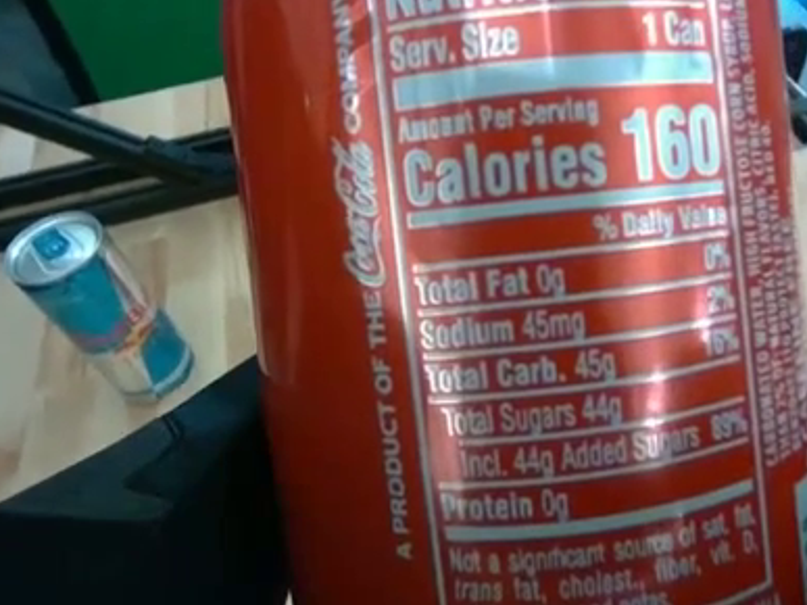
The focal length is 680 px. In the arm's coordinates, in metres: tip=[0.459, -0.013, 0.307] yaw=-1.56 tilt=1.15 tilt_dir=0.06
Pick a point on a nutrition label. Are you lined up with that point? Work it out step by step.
Nutrition label: pixel (543, 259)
Spot straight below the gripper: (552, 370)
Error right in the image ≈ 0.000 m
Error up in the image ≈ -0.021 m (measured parallel to the ground, though from here the point appears above the landing spot)
Image right, in the arm's axes = (cos(yaw), sin(yaw)) = (cos(-1.56), sin(-1.56)) = (0.011, -1.000)
Image up, in the arm's axes = (-sin(yaw), cos(yaw)) = (1.000, 0.011)
Move = error right × image right + error up × image up = 0.000 × (0.011, -1.000) + (-0.021) × (1.000, 0.011) = (-0.021, 0.000) m
New position = tip + move = (0.459, -0.013) + (-0.021, 0.000) = (0.438, -0.013) m
Length of the move = √((-0.021)² + 0.000²) = 0.021 m
Lined up (within 0.02 m)? 0.021 ≥ 0.02, so no
